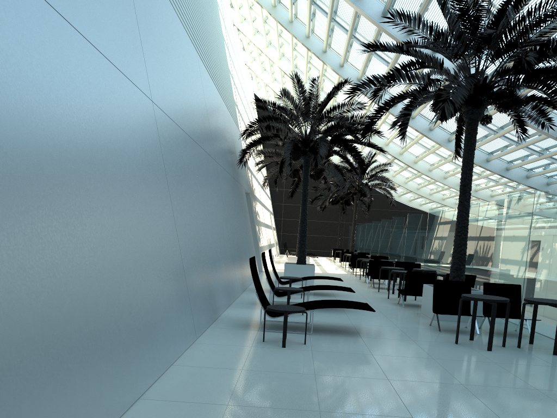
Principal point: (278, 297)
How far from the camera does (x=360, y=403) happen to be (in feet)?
14.7

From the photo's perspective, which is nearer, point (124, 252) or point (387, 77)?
point (124, 252)

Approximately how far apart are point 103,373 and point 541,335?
7.93 meters

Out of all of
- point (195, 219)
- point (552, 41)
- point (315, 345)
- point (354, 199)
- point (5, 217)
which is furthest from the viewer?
point (354, 199)

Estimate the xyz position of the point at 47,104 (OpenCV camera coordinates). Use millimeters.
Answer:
(-1663, -1382, 3407)

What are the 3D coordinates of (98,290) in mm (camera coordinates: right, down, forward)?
(-1432, -51, 3776)

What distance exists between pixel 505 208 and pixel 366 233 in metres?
18.6

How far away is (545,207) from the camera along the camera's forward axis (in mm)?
8864

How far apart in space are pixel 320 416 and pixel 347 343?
119 inches

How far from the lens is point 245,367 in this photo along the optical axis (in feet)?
17.9

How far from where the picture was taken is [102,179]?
13.8ft

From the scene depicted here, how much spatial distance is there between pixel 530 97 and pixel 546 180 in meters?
13.4

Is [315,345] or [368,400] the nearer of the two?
[368,400]

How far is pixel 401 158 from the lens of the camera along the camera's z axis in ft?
88.2

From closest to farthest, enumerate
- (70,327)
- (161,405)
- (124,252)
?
(70,327)
(161,405)
(124,252)

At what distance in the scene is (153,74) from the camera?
662 centimetres

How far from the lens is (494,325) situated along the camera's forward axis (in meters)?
7.03

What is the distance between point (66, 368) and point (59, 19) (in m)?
2.84

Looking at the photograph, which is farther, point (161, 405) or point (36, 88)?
point (161, 405)

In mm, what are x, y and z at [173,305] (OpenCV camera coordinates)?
(-1290, 95, 5811)

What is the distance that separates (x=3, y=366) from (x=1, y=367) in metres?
0.01

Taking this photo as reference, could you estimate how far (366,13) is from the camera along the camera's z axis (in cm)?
1467

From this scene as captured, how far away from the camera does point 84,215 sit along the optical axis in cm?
373
